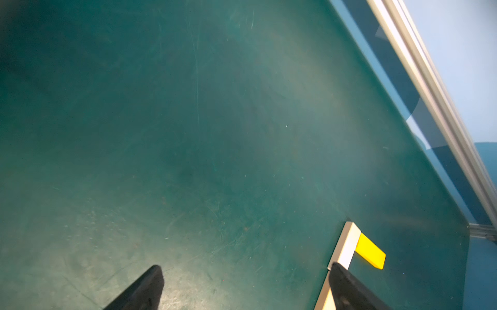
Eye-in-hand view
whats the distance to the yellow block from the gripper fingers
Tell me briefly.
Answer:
The Euclidean distance from the gripper fingertips to the yellow block is 32.9 centimetres.
